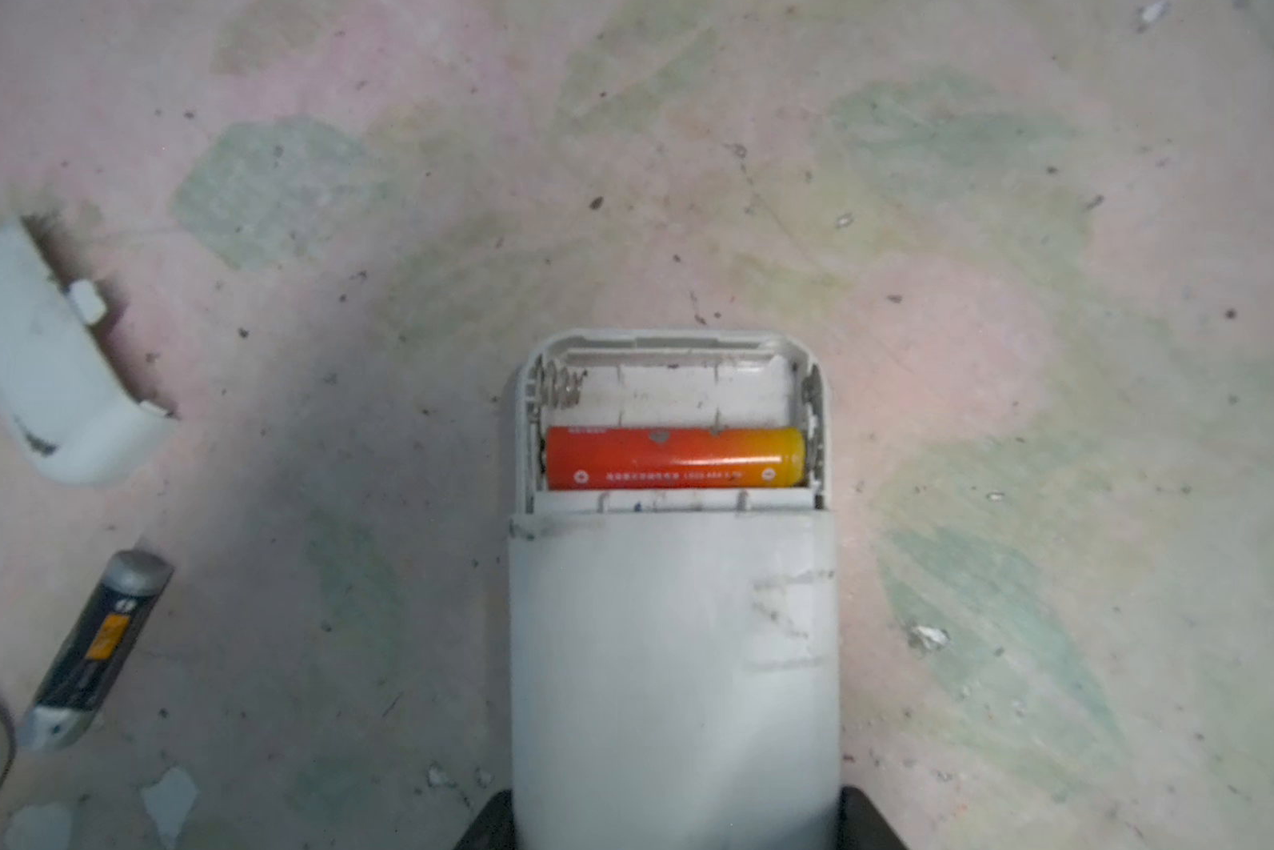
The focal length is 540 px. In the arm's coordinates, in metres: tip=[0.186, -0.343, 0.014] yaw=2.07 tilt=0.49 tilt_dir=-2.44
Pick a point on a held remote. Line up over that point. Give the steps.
Held remote: at (675, 683)
Going straight down, the gripper lands at: (668, 814)
Error right in the image: about 0.003 m
Error up in the image: about 0.024 m
Image right, in the arm's axes = (cos(yaw), sin(yaw)) = (cos(2.07), sin(2.07)) = (-0.479, 0.878)
Image up, in the arm's axes = (-sin(yaw), cos(yaw)) = (-0.878, -0.479)
Move = error right * image right + error up * image up = 0.003 * (-0.479, 0.878) + 0.024 * (-0.878, -0.479) = (-0.023, -0.009) m
Target = tip + move = (0.186, -0.343) + (-0.023, -0.009) = (0.163, -0.352) m
Length of the move = sqrt((-0.023)^2 + (-0.009)^2) = 0.025 m
Lined up already (within 0.02 m)? 0.025 >= 0.02, so no
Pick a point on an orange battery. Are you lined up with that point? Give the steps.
Orange battery: at (675, 458)
Going straight down, the gripper lands at: (668, 814)
Error right in the image: about 0.002 m
Error up in the image: about 0.058 m
Image right, in the arm's axes = (cos(yaw), sin(yaw)) = (cos(2.07), sin(2.07)) = (-0.479, 0.878)
Image up, in the arm's axes = (-sin(yaw), cos(yaw)) = (-0.878, -0.479)
Move = error right * image right + error up * image up = 0.002 * (-0.479, 0.878) + 0.058 * (-0.878, -0.479) = (-0.052, -0.026) m
Target = tip + move = (0.186, -0.343) + (-0.052, -0.026) = (0.134, -0.369) m
Length of the move = sqrt((-0.052)^2 + (-0.026)^2) = 0.058 m
Lined up (within 0.02 m)? 0.058 >= 0.02, so no
